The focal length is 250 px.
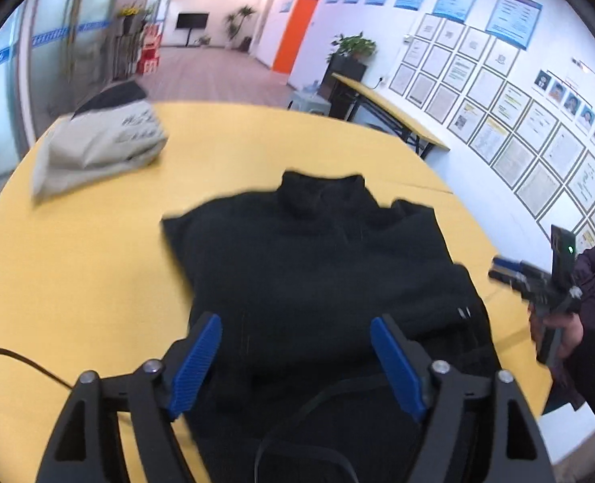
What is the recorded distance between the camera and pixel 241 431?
0.16 meters

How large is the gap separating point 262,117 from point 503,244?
67.22 inches

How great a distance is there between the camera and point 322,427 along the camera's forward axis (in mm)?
186

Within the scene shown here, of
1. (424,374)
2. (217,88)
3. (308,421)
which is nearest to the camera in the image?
(424,374)

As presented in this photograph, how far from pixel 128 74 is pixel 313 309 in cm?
467.8

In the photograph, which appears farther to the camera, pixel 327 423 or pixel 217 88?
pixel 217 88

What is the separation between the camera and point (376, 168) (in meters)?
0.65

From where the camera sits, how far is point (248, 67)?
153.82 inches

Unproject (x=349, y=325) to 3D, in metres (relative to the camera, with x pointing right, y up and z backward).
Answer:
(0.058, -0.093, -0.258)

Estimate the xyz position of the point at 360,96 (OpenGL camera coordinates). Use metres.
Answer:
(0.648, 1.502, -2.148)

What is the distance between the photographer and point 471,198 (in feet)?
4.90

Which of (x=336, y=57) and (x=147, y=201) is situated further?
(x=336, y=57)

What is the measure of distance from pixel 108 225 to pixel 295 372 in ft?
1.05

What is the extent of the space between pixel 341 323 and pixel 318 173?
354 mm

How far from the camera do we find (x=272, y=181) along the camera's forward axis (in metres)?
0.45

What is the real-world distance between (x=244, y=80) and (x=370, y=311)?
13.556 feet

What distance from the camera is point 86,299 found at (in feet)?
0.68

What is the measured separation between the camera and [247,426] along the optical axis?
0.556 ft

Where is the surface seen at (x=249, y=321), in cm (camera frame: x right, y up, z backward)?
(-4.7, -7.7, -22.6)

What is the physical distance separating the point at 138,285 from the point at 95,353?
102 millimetres

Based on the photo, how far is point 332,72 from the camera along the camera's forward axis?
7.622 ft

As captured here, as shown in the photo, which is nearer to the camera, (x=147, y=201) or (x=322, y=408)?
(x=322, y=408)

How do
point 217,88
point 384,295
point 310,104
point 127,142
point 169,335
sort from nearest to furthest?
point 169,335 → point 384,295 → point 127,142 → point 310,104 → point 217,88
